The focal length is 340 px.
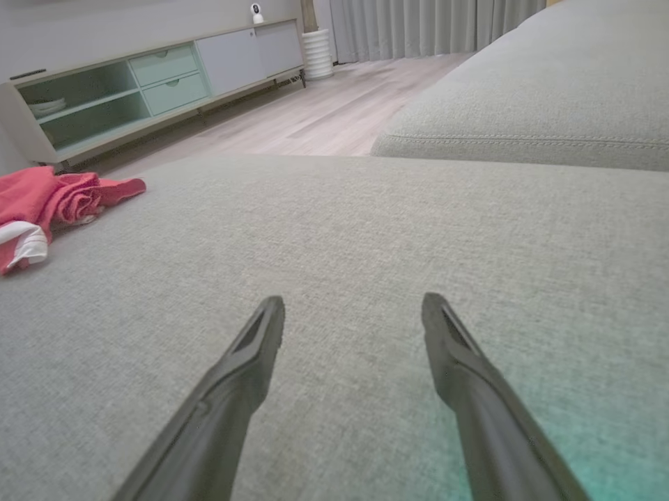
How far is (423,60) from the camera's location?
10.292ft

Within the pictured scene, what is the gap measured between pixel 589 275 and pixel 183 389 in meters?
0.154

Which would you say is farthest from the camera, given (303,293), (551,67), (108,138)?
(108,138)

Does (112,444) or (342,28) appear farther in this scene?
(342,28)

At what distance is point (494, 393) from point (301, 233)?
0.465 ft

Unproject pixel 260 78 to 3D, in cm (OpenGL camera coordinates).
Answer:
(-53.2, 124.4, -261.6)

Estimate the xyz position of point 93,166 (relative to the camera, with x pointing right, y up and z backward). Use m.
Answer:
(-1.375, 0.476, -2.027)

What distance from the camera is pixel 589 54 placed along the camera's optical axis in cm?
50.9

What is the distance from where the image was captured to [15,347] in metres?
0.164

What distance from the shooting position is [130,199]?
1.057 feet

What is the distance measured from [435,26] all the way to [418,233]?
3.759 meters

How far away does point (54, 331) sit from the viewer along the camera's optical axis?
167 millimetres

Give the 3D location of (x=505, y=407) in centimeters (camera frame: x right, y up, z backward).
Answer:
(3.4, -3.1, -6.5)

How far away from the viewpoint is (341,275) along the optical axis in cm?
15.4

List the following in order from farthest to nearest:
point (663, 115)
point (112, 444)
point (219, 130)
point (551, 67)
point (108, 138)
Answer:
1. point (219, 130)
2. point (108, 138)
3. point (551, 67)
4. point (663, 115)
5. point (112, 444)

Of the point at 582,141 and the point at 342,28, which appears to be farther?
the point at 342,28

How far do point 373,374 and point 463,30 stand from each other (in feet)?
12.390

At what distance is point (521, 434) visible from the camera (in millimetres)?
59

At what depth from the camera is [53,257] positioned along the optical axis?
0.800ft

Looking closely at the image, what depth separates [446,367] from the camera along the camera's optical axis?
7.9 centimetres

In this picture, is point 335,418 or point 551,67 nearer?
point 335,418

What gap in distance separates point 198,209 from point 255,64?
2.664 metres

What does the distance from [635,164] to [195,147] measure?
205.1cm
